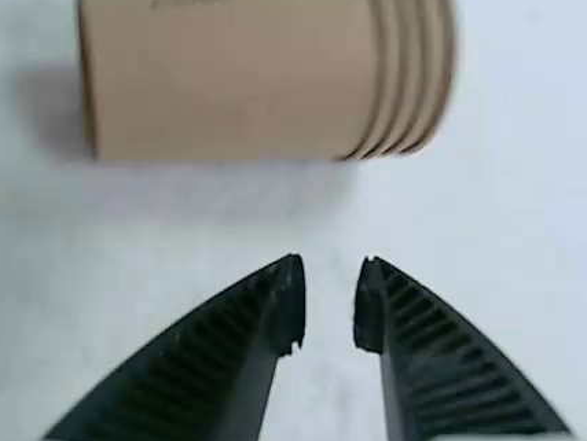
Q1. From the camera, how far is the surface at (325, 225)? Round it. Use a full sentence.
A1. The estimated depth of the surface at (325, 225) from the camera is 0.27 m.

Q2. What depth would a depth sensor at the camera report for the surface at (437, 425)? Round it. Use a full sentence.
A2. The estimated depth of the surface at (437, 425) from the camera is 0.08 m.

Q3. How far would I have to move to get from the surface at (452, 138) to the surface at (483, 416) in a straight line? Round it. Use a full sentence.
A3. distance from the surface at (452, 138) to the surface at (483, 416) is roughly 0.25 m

Q4. Which one is closer up, the surface at (483, 416) or the surface at (459, 186)? Use a full sentence.
A4. Comparing the surface at (483, 416) and the surface at (459, 186), the smaller distance from the camera belongs to the surface at (483, 416).

Q5. Distance of the surface at (452, 138) from the lens? Round it. Use a full sentence.
A5. The depth of the surface at (452, 138) is 0.32 m.

Q6. What's the depth of the surface at (491, 224) in this frame? Round it. Use a full sentence.
A6. The range from the camera to the surface at (491, 224) is 0.32 m.

Q7. Please report the distance between the lens and the surface at (583, 176). Round it. Use a full sentence.
A7. The scene depth at the surface at (583, 176) is 0.36 m.

